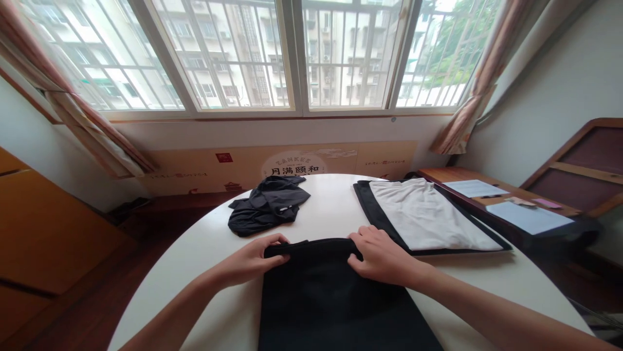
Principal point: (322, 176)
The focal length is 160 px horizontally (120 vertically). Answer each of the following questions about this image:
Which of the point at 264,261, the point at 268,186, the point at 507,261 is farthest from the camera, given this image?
the point at 268,186

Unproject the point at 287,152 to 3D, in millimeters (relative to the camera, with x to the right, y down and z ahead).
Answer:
(-295, -271, 1318)

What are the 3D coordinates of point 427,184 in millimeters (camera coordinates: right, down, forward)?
(360, 39, 535)

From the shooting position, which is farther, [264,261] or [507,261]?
[507,261]

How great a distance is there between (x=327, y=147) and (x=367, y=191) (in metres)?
0.915

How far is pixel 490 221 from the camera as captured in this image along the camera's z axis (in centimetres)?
80.4

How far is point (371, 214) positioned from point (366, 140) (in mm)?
1135

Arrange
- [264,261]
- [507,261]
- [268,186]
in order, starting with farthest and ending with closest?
[268,186] > [507,261] > [264,261]

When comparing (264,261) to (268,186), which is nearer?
(264,261)

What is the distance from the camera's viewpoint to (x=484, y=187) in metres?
1.053

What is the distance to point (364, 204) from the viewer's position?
0.475 m

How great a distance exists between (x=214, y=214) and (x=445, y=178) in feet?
4.918

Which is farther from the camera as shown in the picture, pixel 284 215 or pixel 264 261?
pixel 284 215

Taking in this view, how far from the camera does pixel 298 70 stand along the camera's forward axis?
40.08 inches

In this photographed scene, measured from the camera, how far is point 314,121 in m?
1.214

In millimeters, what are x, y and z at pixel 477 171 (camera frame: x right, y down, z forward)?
(1312, -50, 1320)

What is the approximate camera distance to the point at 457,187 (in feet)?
3.490

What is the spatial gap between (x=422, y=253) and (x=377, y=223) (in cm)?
10.9

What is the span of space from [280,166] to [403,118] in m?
1.191

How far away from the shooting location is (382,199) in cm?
48.1

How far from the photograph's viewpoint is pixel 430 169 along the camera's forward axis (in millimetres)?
1443

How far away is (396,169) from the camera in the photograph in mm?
1633

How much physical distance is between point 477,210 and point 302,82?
1.504 meters
